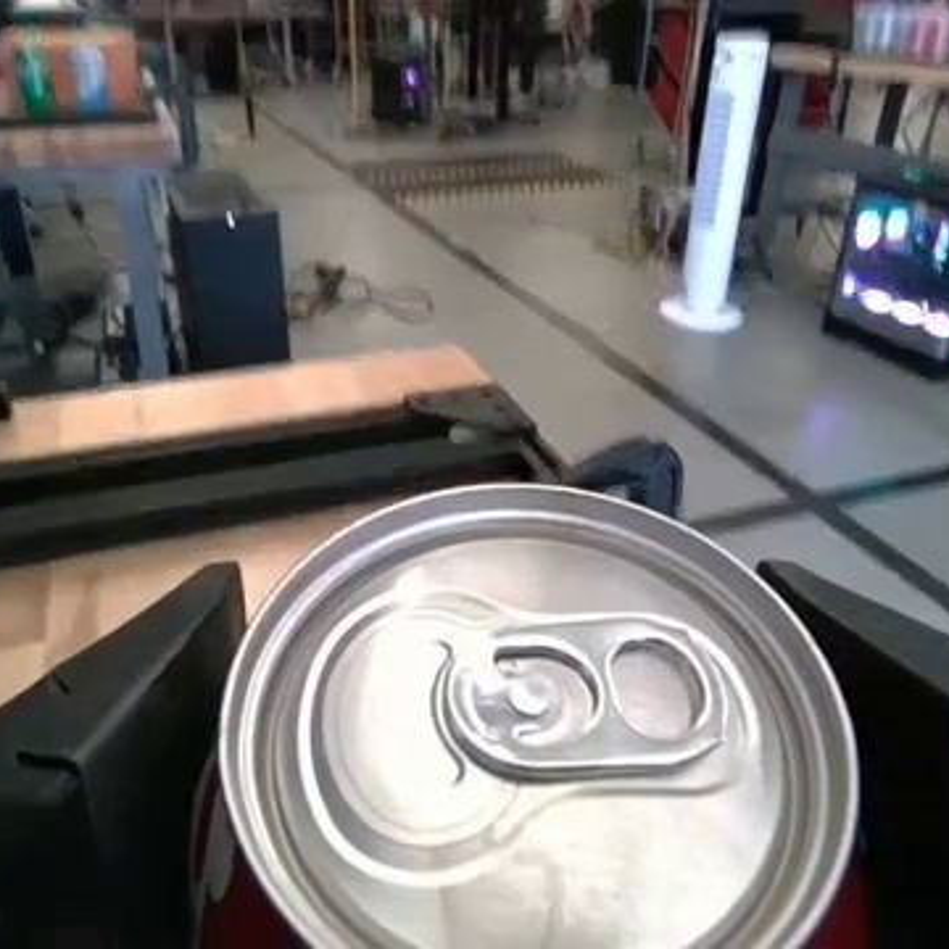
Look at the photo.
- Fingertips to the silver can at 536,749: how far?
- about 40 mm
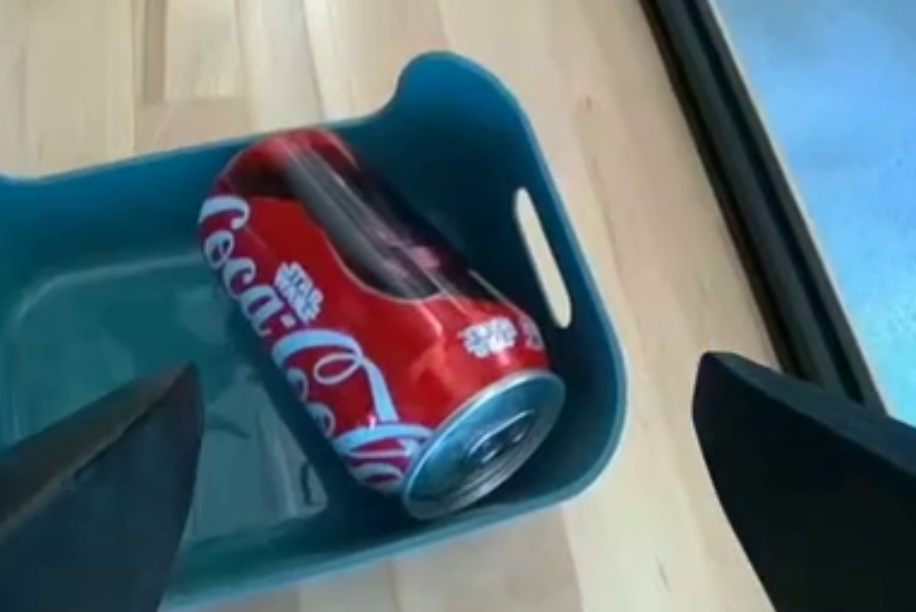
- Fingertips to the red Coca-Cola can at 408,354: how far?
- about 88 mm
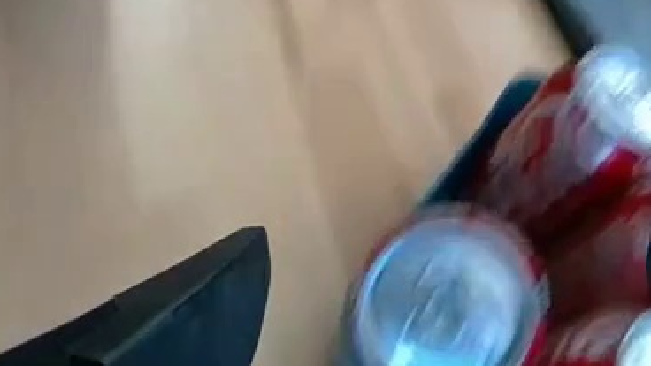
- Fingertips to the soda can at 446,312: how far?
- about 81 mm
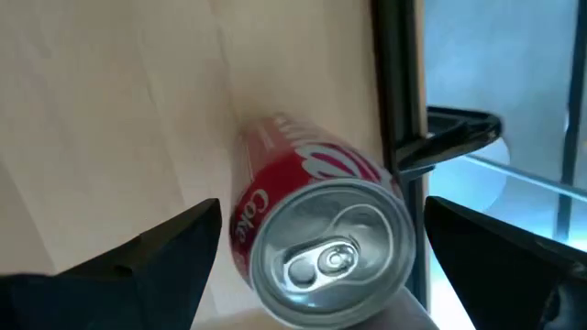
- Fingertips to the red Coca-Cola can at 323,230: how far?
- about 17 mm
